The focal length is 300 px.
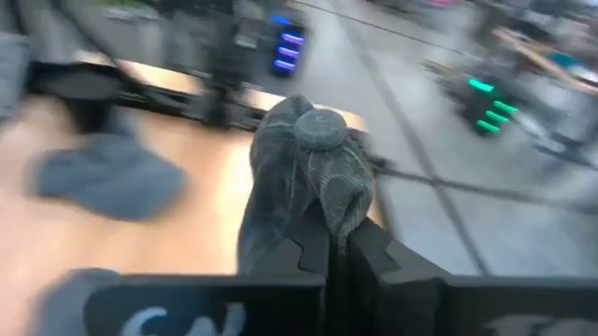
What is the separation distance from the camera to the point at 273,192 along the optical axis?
4.58 inches

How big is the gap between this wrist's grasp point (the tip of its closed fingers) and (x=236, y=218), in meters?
0.448

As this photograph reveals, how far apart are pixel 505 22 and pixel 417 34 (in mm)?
1538

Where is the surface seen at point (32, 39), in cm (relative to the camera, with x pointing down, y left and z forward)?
(-23.8, 48.8, 55.4)

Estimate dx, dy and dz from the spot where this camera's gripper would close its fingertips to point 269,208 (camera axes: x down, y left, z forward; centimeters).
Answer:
(-0.3, 2.1, 0.8)

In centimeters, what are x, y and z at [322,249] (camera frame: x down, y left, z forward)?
(1.9, -0.6, 7.1)

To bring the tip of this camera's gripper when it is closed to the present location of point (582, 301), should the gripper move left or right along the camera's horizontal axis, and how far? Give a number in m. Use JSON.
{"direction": "right", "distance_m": 0.022}

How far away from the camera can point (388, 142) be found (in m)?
2.707

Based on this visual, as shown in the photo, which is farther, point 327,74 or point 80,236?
point 327,74

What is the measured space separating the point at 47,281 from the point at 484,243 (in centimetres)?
238.8

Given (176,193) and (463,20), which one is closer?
(176,193)

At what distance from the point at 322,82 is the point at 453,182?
1587mm

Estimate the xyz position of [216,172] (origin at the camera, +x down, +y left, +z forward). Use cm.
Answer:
(0.7, 16.0, 60.1)

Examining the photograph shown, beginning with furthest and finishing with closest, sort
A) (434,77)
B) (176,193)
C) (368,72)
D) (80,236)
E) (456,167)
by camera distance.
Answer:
1. (434,77)
2. (368,72)
3. (456,167)
4. (176,193)
5. (80,236)

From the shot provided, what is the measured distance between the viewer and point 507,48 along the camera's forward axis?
3506 millimetres

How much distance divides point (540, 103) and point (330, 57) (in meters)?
2.299

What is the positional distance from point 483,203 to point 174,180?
8.531 feet

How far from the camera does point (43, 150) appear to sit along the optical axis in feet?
1.696

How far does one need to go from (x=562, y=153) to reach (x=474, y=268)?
89.23 inches

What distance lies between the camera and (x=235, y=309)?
0.034 metres

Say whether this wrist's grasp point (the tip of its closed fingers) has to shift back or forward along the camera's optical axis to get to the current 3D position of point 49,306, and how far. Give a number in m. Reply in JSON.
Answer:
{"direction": "forward", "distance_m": 0.226}

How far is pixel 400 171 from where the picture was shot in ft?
7.982

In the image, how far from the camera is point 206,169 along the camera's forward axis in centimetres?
60.0

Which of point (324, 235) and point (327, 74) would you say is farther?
point (327, 74)

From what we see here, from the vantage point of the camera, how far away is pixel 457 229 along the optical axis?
6.953ft

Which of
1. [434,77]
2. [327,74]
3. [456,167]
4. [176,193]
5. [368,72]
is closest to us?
[176,193]

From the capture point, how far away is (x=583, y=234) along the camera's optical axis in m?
2.519
